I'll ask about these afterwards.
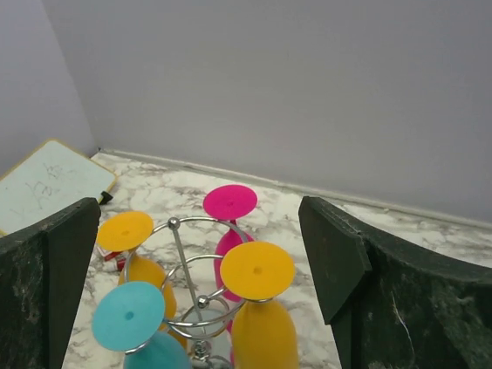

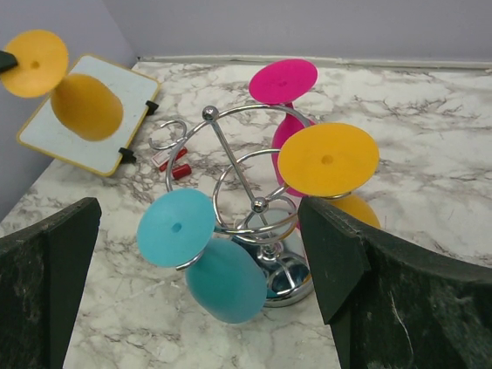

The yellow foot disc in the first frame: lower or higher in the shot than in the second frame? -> lower
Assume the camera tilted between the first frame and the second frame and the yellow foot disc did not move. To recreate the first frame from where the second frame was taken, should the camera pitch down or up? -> up
